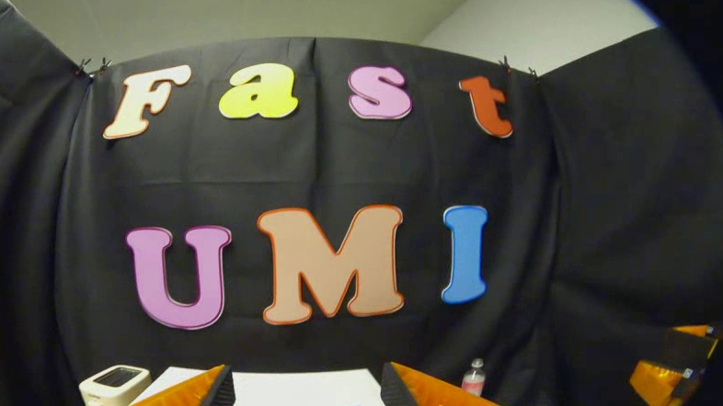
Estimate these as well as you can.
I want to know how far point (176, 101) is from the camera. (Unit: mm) 696
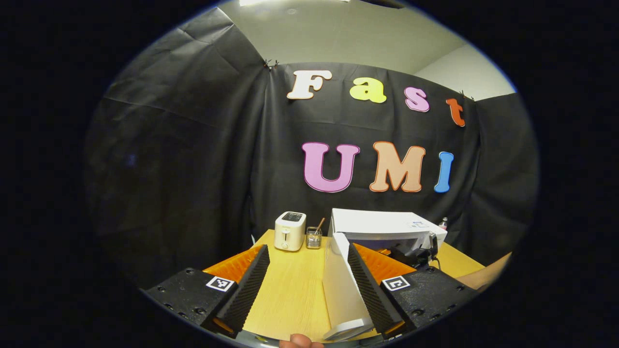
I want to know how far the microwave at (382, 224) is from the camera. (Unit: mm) 451
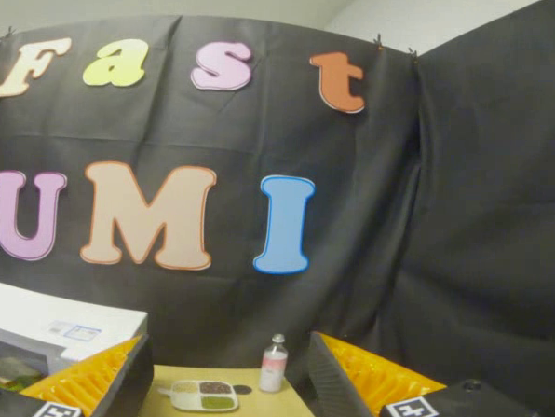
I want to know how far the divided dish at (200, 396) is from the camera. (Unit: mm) 589
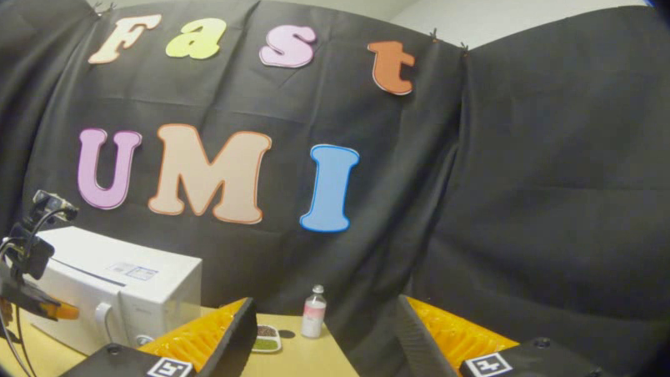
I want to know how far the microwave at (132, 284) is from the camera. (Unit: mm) 334
